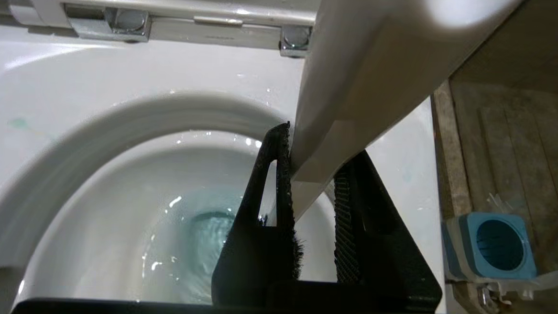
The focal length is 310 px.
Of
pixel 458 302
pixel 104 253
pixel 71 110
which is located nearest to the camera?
pixel 71 110

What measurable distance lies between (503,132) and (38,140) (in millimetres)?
902

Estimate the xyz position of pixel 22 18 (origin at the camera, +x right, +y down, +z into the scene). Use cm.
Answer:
(-20.4, -11.0, 24.1)

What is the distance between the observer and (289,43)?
0.863ft

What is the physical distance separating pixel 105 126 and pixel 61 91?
0.136ft

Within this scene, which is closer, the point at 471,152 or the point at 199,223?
the point at 199,223

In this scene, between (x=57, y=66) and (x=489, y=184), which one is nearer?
(x=57, y=66)

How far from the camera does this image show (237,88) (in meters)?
0.26

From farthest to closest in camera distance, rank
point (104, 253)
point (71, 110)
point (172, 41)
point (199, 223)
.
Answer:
1. point (199, 223)
2. point (104, 253)
3. point (172, 41)
4. point (71, 110)

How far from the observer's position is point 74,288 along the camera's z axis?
28.2 centimetres

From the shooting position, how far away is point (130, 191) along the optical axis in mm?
299

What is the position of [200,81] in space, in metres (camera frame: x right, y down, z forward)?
(-0.066, -0.063, 0.256)

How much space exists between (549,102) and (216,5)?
0.95 meters

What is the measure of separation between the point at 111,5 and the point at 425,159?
27.9 centimetres

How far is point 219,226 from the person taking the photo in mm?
365

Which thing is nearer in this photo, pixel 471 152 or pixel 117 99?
pixel 117 99

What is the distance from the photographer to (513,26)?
60.0 centimetres

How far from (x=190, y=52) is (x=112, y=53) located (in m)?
0.06

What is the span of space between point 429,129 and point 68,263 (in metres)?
0.35

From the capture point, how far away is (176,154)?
0.936 ft

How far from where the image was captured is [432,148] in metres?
0.26

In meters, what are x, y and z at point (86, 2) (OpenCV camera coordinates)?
(-0.146, -0.117, 0.229)

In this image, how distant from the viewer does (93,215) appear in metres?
0.29
